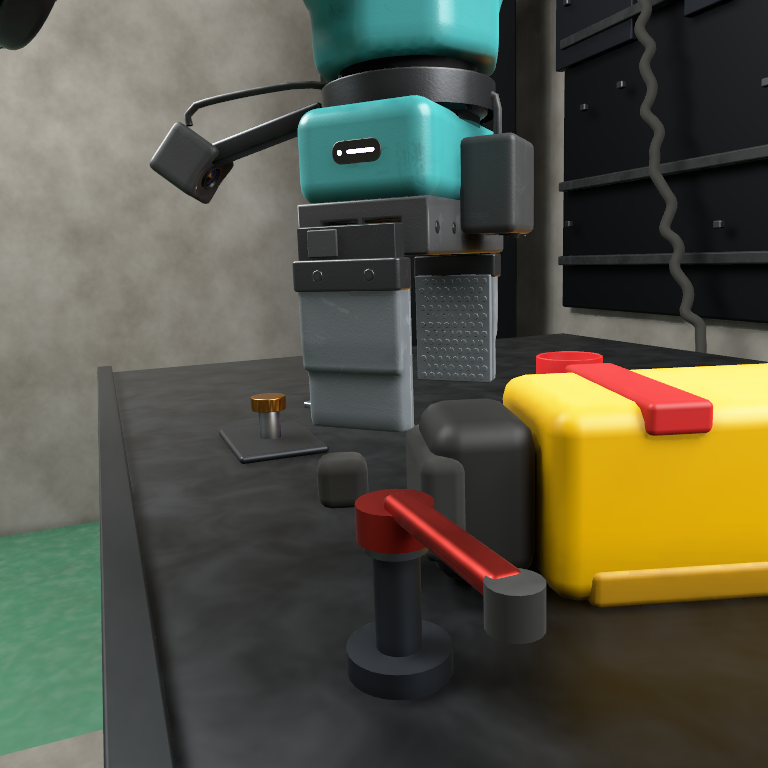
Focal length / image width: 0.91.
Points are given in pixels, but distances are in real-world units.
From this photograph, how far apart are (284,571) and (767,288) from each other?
1623 millimetres

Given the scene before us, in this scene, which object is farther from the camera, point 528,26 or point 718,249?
point 528,26

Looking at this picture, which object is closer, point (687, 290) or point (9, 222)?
point (687, 290)

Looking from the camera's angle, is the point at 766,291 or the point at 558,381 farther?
the point at 766,291

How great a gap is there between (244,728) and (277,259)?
8.761 ft

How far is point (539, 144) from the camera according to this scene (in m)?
2.540

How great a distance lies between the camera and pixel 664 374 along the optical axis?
17.95 inches

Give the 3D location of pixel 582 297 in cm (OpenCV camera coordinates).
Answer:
(65.7, -28.6, 233.7)

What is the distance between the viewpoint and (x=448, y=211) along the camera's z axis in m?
0.258

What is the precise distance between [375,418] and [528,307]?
2539mm

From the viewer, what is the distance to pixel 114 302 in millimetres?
2652

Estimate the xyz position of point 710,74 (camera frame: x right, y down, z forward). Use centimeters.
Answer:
(82.3, -78.0, 177.9)

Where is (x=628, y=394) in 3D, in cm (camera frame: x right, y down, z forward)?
(13.4, 0.6, 38.8)

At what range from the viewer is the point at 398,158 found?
0.241 meters

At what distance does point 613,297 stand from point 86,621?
5.969 feet

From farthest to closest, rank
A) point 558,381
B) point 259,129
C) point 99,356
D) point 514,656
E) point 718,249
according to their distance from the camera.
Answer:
1. point 99,356
2. point 718,249
3. point 558,381
4. point 514,656
5. point 259,129

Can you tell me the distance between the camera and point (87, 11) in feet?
8.124

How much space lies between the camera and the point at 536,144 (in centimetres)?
255.7

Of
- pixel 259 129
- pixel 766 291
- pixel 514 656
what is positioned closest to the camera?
pixel 259 129

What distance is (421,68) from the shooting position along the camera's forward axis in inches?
9.86

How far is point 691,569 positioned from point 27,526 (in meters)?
2.765

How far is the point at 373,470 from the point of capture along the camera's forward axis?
0.644m

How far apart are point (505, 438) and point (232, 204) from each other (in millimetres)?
2570
